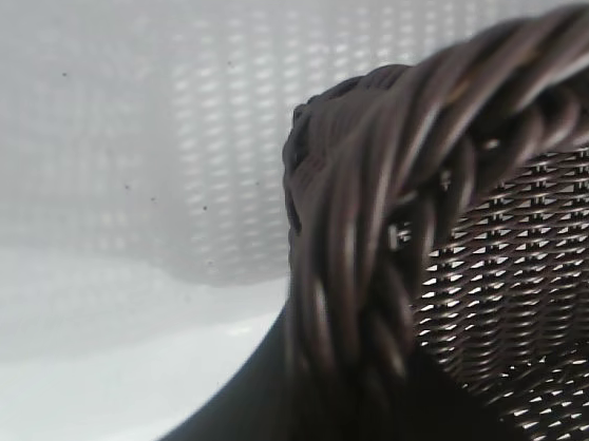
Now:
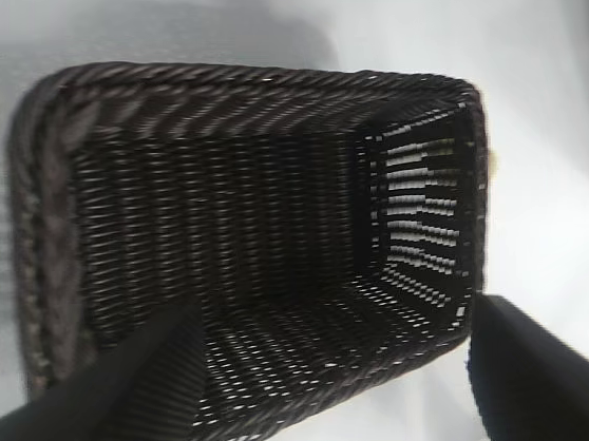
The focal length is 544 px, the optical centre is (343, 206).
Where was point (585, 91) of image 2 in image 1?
out of view
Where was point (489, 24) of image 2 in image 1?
out of view
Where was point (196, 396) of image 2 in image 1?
on the gripper
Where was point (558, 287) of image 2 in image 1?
out of view
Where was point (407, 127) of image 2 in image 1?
out of view
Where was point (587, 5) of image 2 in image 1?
out of view
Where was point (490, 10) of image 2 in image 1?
out of view
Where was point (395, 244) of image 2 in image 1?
out of view
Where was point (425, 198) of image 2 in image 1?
out of view
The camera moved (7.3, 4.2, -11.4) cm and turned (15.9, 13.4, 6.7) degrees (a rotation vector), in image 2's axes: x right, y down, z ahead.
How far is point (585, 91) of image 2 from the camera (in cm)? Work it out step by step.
Same point in image 1: out of view, so can't triangulate
Depth: about 62.3 cm
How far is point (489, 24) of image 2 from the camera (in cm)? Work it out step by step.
Same point in image 1: out of view, so can't triangulate
Depth: about 51.3 cm
